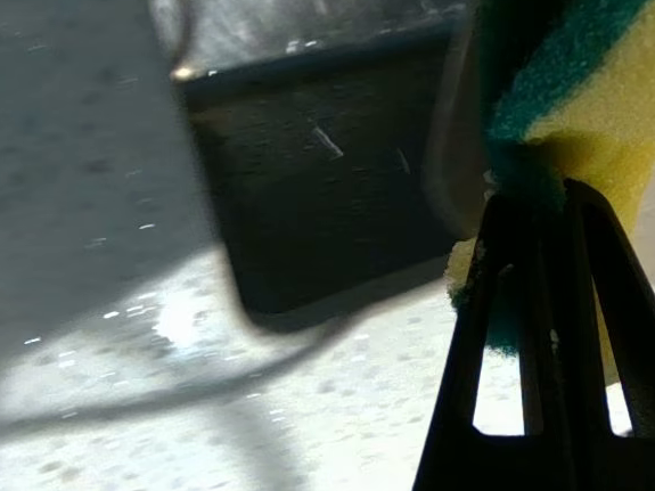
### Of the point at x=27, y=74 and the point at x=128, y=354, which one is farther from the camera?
The point at x=128, y=354

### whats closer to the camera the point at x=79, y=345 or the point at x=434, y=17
The point at x=79, y=345

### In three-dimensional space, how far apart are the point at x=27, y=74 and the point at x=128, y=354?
7 centimetres

